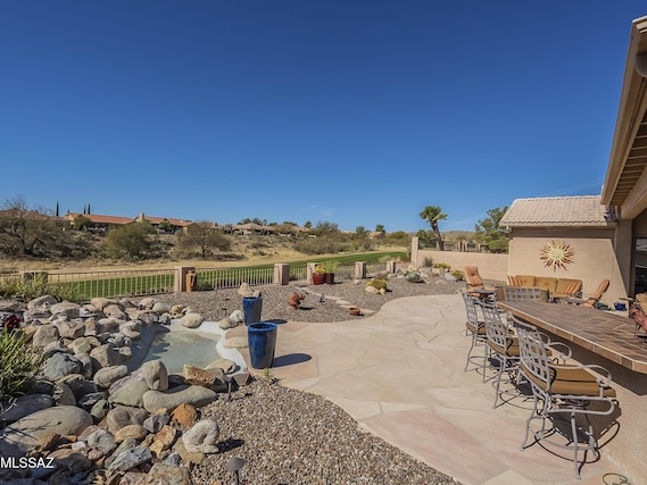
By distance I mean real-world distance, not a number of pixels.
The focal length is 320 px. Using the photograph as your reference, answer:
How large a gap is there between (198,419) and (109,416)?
36.2 inches

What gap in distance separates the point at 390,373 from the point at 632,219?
11.0m

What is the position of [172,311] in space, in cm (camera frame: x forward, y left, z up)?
(865, 415, -190)

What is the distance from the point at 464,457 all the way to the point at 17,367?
4.81 m

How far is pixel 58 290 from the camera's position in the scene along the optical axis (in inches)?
336

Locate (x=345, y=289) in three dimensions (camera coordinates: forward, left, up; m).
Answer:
(13.06, -0.88, -1.92)

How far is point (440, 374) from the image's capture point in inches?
191

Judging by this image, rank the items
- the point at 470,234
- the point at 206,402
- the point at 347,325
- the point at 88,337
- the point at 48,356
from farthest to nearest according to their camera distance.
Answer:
the point at 470,234
the point at 347,325
the point at 88,337
the point at 48,356
the point at 206,402

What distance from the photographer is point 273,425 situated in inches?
129

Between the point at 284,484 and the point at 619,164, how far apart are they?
6.34 m

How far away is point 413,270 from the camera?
17678mm

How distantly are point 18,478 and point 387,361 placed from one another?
4489 millimetres

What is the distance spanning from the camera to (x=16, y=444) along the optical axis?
9.29 feet

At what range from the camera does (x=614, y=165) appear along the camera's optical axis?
509cm

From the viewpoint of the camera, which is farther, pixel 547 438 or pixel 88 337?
pixel 88 337

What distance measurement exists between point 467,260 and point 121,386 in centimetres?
1740

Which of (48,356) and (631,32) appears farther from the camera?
(48,356)

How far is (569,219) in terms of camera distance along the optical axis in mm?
12030

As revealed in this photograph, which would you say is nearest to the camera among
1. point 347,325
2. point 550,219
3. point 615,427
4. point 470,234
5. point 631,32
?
point 631,32

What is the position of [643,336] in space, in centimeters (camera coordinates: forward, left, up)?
(308, -303, -90)

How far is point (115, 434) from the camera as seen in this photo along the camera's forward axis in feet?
10.3

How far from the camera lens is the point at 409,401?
12.9ft

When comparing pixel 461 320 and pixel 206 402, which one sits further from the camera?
pixel 461 320
